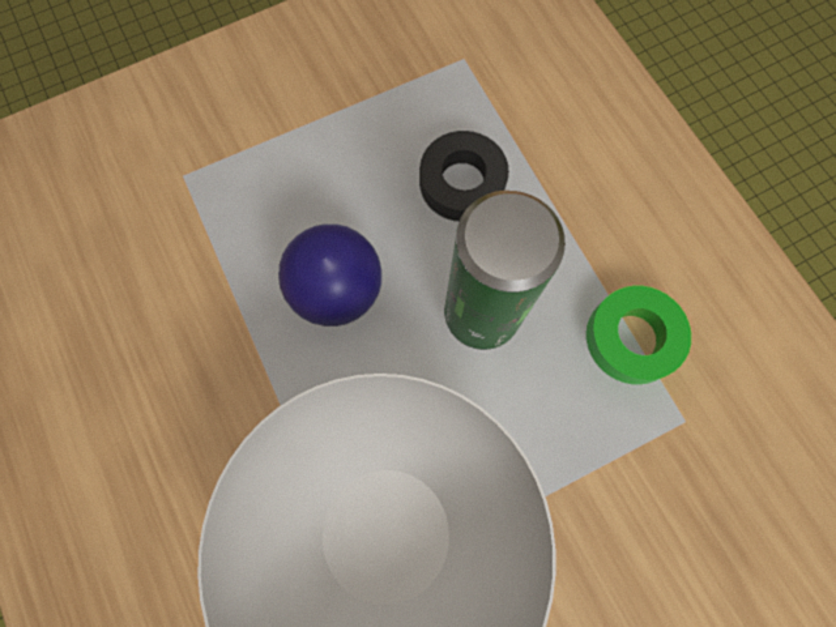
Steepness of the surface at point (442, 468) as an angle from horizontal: 48 deg
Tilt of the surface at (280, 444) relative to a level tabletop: 67 deg
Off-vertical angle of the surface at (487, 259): 90 deg
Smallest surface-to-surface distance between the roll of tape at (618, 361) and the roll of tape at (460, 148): 4.0 in
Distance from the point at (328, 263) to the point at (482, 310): 3.9 in
